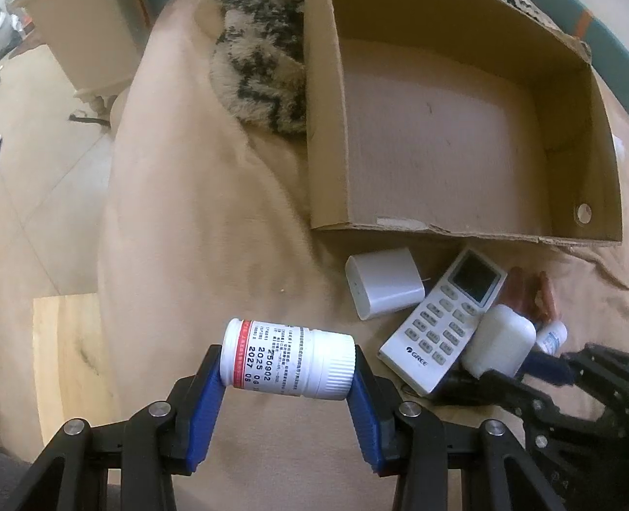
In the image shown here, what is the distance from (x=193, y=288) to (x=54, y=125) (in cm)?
116.4

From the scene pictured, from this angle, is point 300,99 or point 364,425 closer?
point 364,425

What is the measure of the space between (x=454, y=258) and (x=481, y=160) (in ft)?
0.34

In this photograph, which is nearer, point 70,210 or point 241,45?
point 241,45

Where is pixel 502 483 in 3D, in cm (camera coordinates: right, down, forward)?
(4.8, 5.3, 4.6)

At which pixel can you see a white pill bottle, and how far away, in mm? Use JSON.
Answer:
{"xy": [288, 361], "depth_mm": 102}

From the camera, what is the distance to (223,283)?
19.6 cm

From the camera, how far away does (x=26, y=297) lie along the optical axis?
56.3 cm

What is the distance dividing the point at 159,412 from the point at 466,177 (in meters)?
0.28

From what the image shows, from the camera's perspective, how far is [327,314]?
0.20m

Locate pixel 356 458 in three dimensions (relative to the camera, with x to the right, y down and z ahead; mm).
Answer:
(33, 139, 172)

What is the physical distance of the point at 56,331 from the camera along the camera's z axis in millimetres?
441

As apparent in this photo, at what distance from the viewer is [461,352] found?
182mm

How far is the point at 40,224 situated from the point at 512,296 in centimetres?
109.9

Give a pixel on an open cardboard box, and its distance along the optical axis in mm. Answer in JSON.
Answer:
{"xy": [458, 127], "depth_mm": 239}

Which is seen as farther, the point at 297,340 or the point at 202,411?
the point at 297,340

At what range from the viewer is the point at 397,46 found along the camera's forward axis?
223 mm

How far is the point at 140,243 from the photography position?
197mm

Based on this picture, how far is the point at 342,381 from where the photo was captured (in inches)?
4.02
